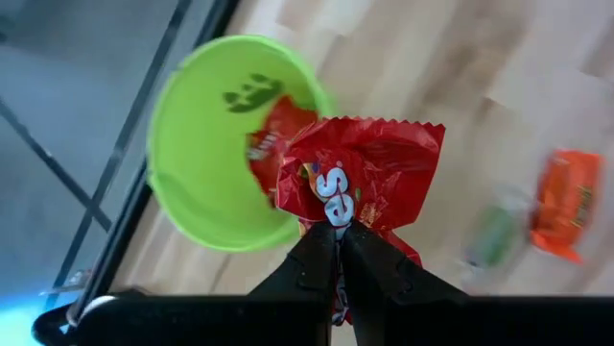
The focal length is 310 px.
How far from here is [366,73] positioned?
0.955ft

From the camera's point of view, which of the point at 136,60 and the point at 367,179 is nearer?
the point at 367,179

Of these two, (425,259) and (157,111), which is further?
(425,259)

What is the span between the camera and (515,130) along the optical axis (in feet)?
0.801

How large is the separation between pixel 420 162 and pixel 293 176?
47 millimetres

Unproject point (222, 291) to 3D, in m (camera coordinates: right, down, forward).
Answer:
(-0.099, 0.131, 0.350)

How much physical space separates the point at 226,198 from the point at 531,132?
0.256 metres

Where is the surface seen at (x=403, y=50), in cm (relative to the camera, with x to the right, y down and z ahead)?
(8.4, -11.3, 27.8)

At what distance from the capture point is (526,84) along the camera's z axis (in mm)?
242

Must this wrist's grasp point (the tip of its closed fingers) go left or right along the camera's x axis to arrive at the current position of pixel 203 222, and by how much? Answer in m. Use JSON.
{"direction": "left", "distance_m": 0.090}

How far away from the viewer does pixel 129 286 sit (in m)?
0.403

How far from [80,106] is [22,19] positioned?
2.721 ft

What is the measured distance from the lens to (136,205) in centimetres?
38.6

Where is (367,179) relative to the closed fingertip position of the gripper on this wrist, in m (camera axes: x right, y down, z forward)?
(0.011, -0.018, 0.002)

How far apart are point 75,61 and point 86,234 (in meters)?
0.999

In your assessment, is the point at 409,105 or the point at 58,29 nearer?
the point at 409,105

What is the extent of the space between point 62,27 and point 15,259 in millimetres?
1520

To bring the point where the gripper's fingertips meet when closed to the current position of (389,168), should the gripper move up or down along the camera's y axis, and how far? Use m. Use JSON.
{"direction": "up", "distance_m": 0.022}

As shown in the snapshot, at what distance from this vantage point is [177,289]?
0.375 meters

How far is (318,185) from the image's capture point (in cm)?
10.5

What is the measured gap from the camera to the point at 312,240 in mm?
85

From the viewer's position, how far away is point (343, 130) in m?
0.111

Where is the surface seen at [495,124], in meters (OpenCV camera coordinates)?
(0.150, -0.042, 0.250)

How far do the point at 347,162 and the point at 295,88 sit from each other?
0.170 meters

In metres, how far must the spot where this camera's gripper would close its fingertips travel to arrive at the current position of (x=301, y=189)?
0.019

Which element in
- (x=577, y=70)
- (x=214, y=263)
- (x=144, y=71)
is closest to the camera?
(x=577, y=70)

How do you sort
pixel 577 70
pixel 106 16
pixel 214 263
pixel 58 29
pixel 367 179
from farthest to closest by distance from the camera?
1. pixel 58 29
2. pixel 106 16
3. pixel 214 263
4. pixel 577 70
5. pixel 367 179
